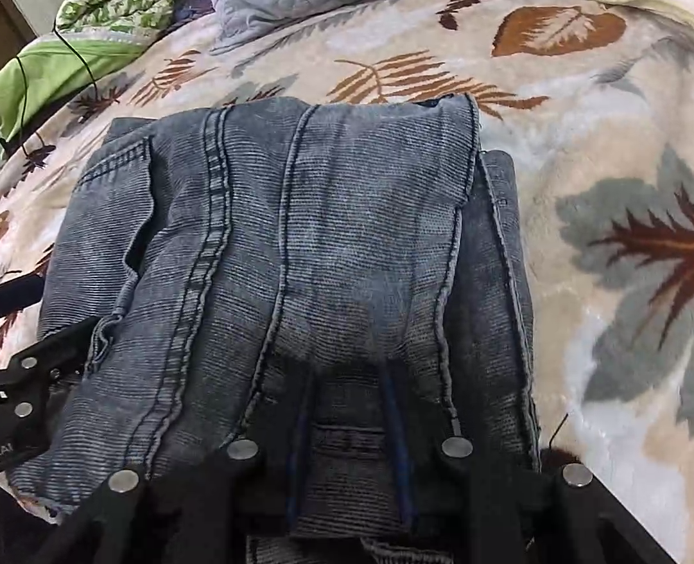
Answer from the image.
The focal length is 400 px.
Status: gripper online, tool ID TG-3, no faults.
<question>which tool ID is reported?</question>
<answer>TG-3</answer>
<question>What's the distance to the point at [426, 341] from the camera position? Reply in plain English.</question>
<answer>The distance between the camera and the point at [426, 341] comes out to 11.7cm.</answer>
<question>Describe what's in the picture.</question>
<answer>A folded piece of dark grey denim clothing lies on a cream blanket with a leaf print, with black gripper parts in the foreground.</answer>
<question>Estimate depth: the pants at pixel [305, 237]. Reply in plain English.</question>
<answer>From the viewpoint of this photo, the pants at pixel [305, 237] are 13.9cm away.</answer>
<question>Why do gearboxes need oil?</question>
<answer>Oil reduces friction and wear between the gear teeth and helps carry away heat.</answer>
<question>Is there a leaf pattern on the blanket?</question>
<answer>Yes, there is.</answer>
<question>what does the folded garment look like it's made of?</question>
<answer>It looks like it's made of denim.</answer>
<question>Find the distance between the pants at pixel [305, 237] and the point at [426, 341]. Reply in plain English.</question>
<answer>The distance from the pants at pixel [305, 237] to the point at [426, 341] is 5.6cm.</answer>
<question>What's the depth to the point at [138, 199]? Reply in plain English.</question>
<answer>The distance between the camera and the point at [138, 199] comes out to 16.6cm.</answer>
